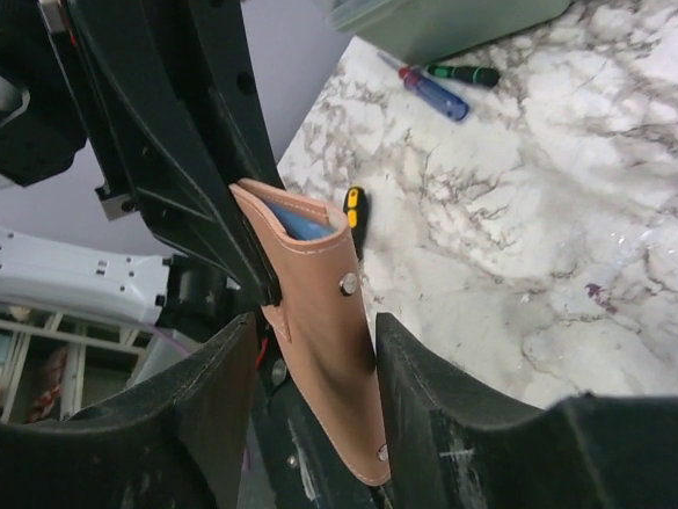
In this image, the depth of the spot at 469,299 is roughly 36.0 cm.
The distance from the spot at 163,315 to the spot at 67,55 is 36.0 cm.
In this image, the depth of the spot at 163,315 is roughly 48.3 cm.
The real-world distance between the spot at 469,299 and the spot at 31,377 is approximately 279.1 cm.
The spot at 67,55 appears at a camera distance of 16.3 cm.
The spot at 327,346 lies at a distance from the spot at 556,343 of about 21.6 cm.
